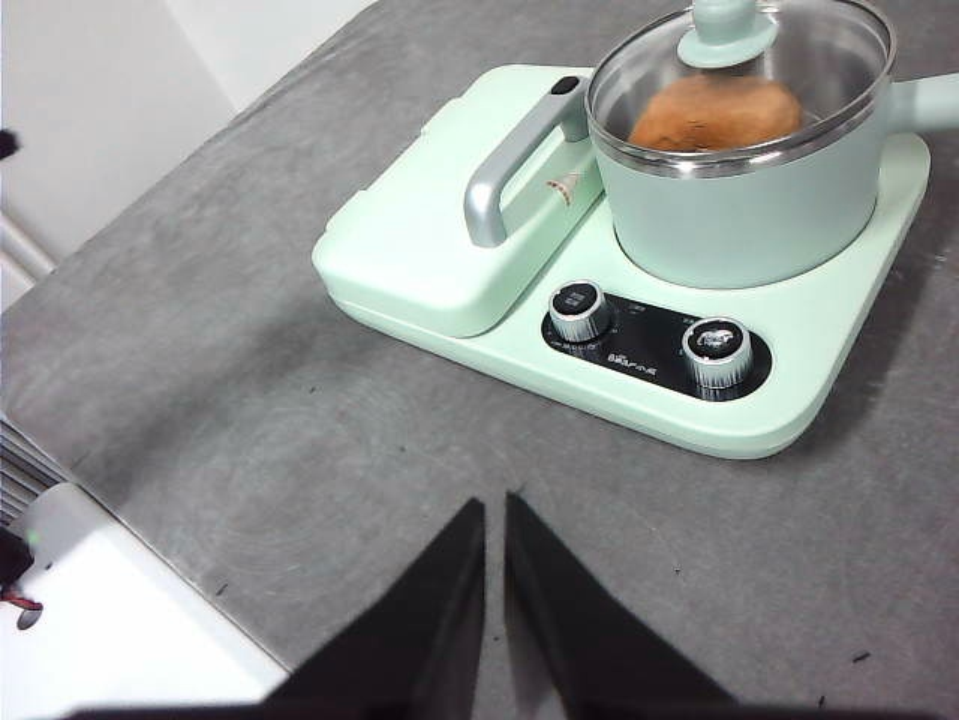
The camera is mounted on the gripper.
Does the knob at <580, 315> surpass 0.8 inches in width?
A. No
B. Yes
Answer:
B.
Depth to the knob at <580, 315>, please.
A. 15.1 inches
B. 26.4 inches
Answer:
A.
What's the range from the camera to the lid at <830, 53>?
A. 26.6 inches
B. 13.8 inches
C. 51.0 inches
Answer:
B.
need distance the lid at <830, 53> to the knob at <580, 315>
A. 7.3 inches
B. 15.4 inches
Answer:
A.
